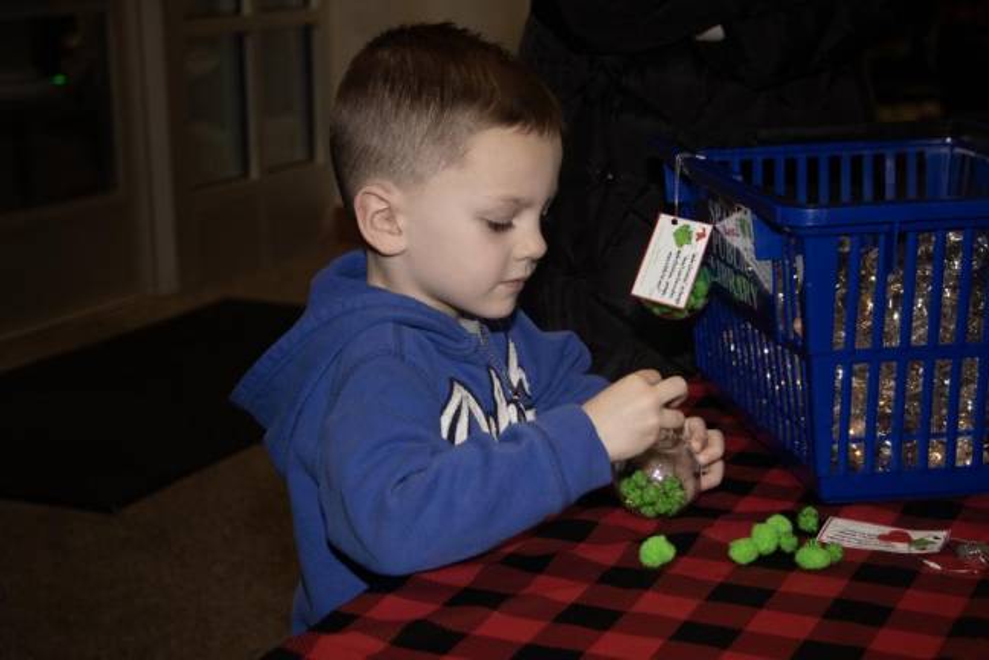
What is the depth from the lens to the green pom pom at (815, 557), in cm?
106.9
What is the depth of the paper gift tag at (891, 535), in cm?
113.1
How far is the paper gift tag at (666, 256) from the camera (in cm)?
127.7
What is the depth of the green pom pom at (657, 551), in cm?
108.0
